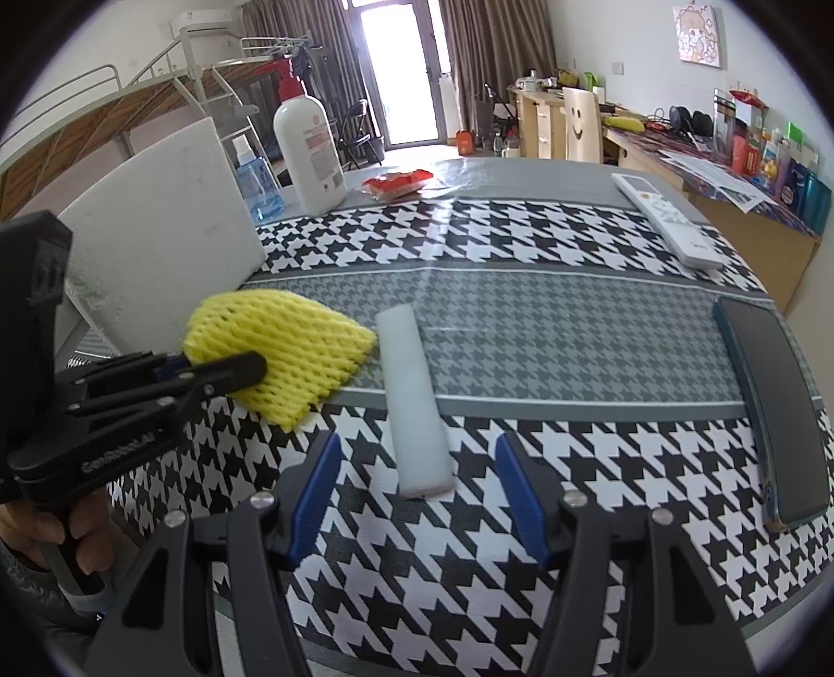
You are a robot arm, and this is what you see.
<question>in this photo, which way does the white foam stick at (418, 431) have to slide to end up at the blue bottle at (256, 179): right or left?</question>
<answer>left</answer>
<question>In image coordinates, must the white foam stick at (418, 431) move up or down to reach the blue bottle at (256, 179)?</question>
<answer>up</answer>
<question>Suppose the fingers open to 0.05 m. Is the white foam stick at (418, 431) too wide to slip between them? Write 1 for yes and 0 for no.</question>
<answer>0</answer>
